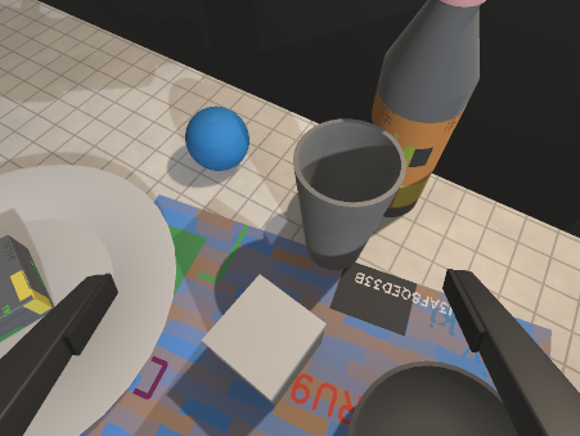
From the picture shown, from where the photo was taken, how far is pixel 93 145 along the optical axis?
0.37 m

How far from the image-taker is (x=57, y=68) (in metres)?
0.44

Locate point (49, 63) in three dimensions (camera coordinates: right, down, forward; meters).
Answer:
(-0.280, -0.179, 0.441)

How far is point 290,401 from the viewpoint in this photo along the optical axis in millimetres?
248

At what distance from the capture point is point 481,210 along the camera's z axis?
0.33 m

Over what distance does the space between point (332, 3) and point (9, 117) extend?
0.48 meters

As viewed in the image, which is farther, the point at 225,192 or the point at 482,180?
the point at 482,180

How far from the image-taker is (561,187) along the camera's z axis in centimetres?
61.2

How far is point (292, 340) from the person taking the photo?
21.8 cm

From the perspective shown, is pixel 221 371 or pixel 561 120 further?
pixel 561 120

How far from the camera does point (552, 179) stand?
61.1 cm

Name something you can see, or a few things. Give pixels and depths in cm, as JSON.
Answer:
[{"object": "bottle", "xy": [430, 81], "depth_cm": 20.8}, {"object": "plate", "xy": [66, 250], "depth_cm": 30.8}, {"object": "cup", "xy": [345, 175], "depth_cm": 27.1}, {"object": "ball", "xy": [217, 138], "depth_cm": 31.0}, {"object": "box", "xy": [4, 292], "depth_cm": 26.2}, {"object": "bowl", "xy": [432, 426], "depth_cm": 23.5}]

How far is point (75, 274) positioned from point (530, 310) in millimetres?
360

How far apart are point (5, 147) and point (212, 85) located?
0.704 feet

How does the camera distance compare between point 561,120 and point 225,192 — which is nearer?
point 225,192

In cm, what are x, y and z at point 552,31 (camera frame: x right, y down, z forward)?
(33.1, -23.5, 46.2)

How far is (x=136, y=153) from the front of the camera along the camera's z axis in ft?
1.21

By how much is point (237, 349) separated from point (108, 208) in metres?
0.18
